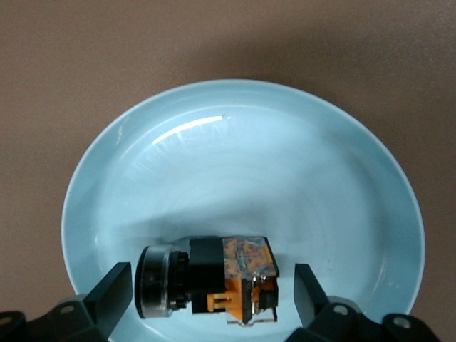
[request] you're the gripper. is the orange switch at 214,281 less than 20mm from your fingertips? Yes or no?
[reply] no
